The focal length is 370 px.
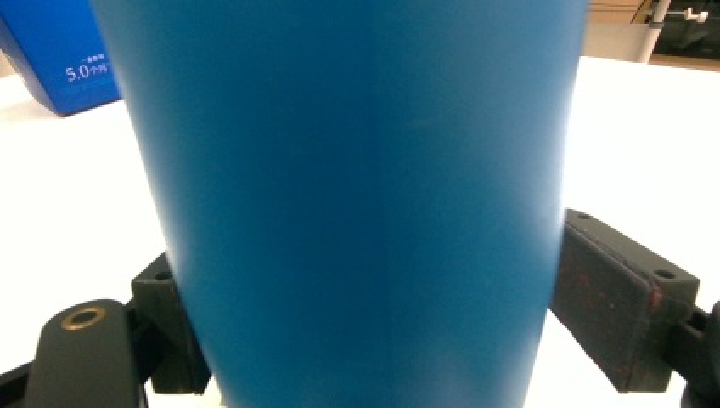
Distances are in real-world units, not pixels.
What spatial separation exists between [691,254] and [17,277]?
0.281 meters

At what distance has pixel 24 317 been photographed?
0.464ft

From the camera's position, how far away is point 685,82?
29.1 cm

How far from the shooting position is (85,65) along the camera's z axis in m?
0.312

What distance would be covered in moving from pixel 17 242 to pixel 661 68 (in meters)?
0.472

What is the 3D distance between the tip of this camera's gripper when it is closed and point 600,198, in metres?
0.128

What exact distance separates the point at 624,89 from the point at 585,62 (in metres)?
0.077

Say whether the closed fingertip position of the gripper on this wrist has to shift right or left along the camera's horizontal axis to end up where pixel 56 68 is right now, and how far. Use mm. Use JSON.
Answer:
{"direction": "left", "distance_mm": 256}

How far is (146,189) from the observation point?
0.211m

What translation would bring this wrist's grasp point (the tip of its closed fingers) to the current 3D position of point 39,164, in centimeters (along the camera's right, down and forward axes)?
(-22.4, -3.6, 13.4)

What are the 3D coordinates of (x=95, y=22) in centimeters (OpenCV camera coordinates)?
(-22.1, -15.3, 30.7)

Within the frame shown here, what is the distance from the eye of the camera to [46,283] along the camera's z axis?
156mm

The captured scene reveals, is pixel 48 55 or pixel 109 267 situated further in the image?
pixel 48 55

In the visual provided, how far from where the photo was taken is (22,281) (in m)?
0.157

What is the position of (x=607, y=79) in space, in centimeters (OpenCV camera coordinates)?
(20.8, -10.5, 30.6)

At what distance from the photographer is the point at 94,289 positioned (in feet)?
0.493

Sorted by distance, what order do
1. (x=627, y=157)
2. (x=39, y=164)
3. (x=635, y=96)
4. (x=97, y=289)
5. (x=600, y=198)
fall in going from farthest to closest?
(x=635, y=96), (x=39, y=164), (x=627, y=157), (x=600, y=198), (x=97, y=289)

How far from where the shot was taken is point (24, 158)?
25.4 cm

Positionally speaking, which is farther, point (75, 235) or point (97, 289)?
point (75, 235)

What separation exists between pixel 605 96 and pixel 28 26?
0.443m

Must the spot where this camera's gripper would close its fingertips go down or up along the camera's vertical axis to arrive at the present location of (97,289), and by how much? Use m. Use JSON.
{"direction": "down", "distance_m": 0.027}

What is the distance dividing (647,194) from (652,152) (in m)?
0.048

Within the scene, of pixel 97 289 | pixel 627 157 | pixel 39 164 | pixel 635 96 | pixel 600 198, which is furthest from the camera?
pixel 635 96

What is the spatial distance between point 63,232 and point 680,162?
1.066 feet

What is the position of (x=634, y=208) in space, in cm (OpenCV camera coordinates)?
(12.9, 0.2, 17.0)

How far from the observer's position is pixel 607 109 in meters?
0.259

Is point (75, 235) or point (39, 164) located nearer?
point (75, 235)
